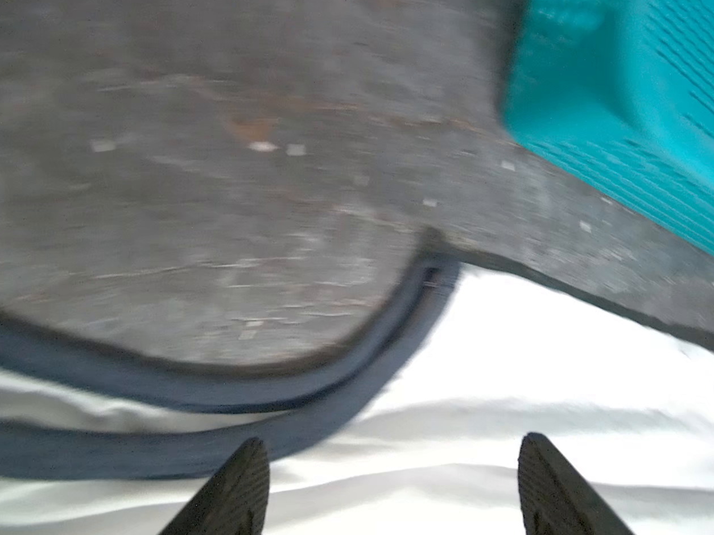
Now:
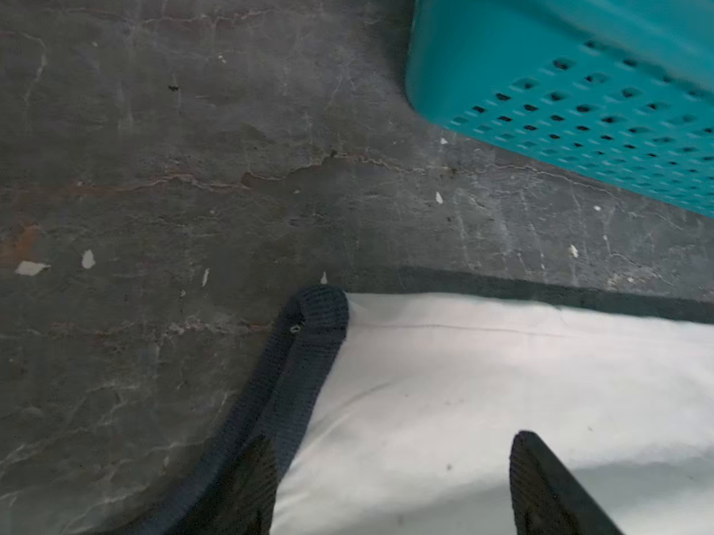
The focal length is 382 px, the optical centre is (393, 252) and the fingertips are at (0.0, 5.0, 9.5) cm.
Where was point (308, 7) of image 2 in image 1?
[450, 4]
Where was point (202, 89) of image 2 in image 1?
[376, 49]
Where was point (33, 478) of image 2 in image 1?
[254, 280]
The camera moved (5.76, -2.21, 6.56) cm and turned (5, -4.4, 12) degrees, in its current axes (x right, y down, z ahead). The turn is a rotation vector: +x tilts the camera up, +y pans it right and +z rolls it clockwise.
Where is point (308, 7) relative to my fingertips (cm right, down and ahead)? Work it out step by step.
Match in image 1: (450, 4)
Lens distortion: small
Corrected for the turn = (450, 4) rotated by (-5, 4.4, -12) degrees = (429, 38)
Parallax in x = 429 - 308 = 121 px
Pixels from centre = 429 - 393 = 36 px
Depth = (focal length * move right - pixels from centre * move ahead) / parallax = (382 * 5.76 - 36 * 6.56) / 121 = (2200.32 - 236.16) / 121 = 1964.16 / 121 = 16.2 cm
Right of the camera: about -3.6 cm
Down from the camera: about -9.7 cm
From the fingertips = (right, down, depth) - fingertips = (-3.6, -9.7, 16.2) - (0.0, 5.0, 9.5) = (-3.6, -14.7, 6.7) cm
Between the fingers? no
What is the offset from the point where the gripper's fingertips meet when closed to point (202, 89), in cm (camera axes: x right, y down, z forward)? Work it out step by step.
Match in image 1: (376, 49)
Lens distortion: small
Corrected for the turn = (376, 49) rotated by (-5, 4.4, -12) degrees = (369, 95)
Parallax in x = 369 - 202 = 167 px
Pixels from centre = 369 - 393 = -24 px
Depth = (focal length * move right - pixels from centre * move ahead) / parallax = (382 * 5.76 - (-24) * 6.56) / 167 = (2200.32 - (-157.44)) / 167 = 2357.76 / 167 = 14.1 cm
Right of the camera: about -7.1 cm
Down from the camera: about -5.6 cm
From the fingertips = (right, down, depth) - fingertips = (-7.1, -5.6, 14.1) - (0.0, 5.0, 9.5) = (-7.1, -10.6, 4.6) cm
Between the fingers? no
